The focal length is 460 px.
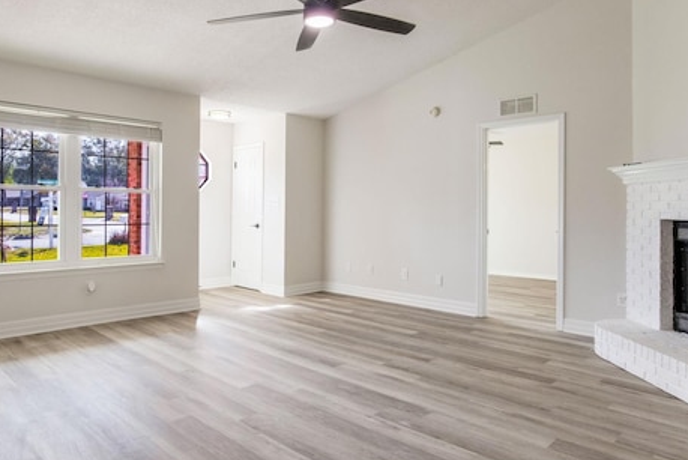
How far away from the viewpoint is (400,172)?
19.9ft

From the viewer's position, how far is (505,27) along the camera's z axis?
200 inches

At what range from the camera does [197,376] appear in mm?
3251

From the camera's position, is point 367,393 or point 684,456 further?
point 367,393

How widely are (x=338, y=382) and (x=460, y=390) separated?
2.65ft

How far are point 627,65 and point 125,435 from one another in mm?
4992

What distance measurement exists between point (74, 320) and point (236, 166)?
3.54 m

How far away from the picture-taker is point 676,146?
392cm

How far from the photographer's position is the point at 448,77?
220 inches

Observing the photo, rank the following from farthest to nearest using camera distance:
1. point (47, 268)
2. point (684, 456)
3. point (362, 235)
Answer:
point (362, 235) → point (47, 268) → point (684, 456)

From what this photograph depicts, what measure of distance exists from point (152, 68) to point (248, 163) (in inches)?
105

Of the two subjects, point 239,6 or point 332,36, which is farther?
point 332,36

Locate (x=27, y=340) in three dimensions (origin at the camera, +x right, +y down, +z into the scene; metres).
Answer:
(-2.88, 1.01, 4.00)

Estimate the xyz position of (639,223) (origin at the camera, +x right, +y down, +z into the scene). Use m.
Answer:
(2.46, -0.06, 4.15)

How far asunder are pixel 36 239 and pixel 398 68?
441cm

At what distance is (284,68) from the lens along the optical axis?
4.99 m

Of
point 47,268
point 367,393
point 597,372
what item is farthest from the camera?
point 47,268

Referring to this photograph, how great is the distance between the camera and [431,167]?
576 cm

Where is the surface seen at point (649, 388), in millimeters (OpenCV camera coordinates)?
(2040, 1065, 3365)

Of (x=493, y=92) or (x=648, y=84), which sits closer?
(x=648, y=84)

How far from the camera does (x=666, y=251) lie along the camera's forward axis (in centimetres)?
391

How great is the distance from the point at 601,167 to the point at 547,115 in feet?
2.42

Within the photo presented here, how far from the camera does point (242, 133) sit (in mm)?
7165
